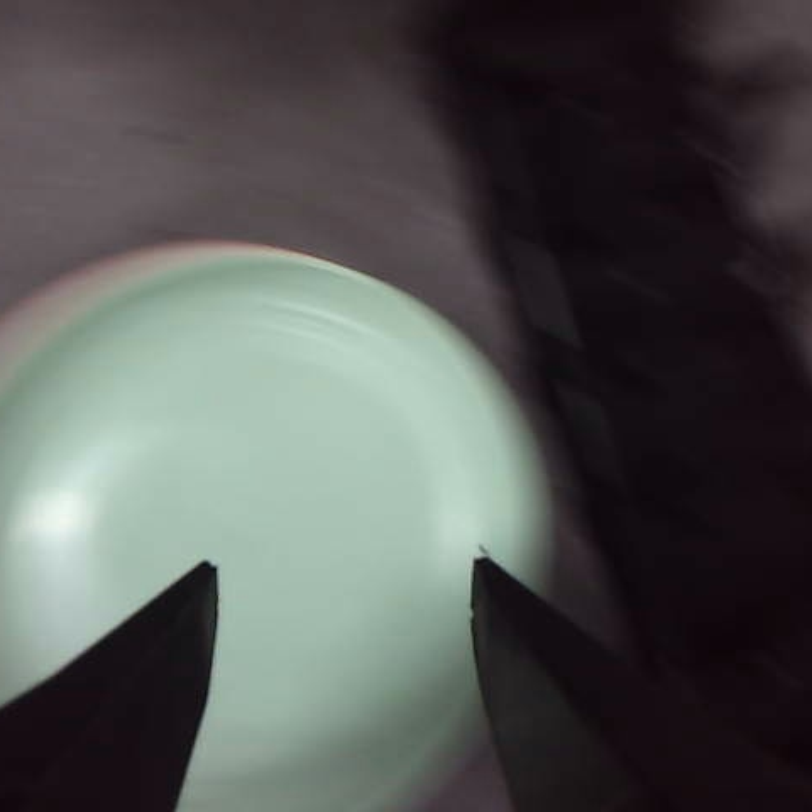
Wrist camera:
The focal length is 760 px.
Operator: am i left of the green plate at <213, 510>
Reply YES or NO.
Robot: NO
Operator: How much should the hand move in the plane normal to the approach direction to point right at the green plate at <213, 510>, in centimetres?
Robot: left by 4.8 centimetres, down by 6.6 centimetres
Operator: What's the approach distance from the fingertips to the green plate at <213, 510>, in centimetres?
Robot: 14.3 centimetres
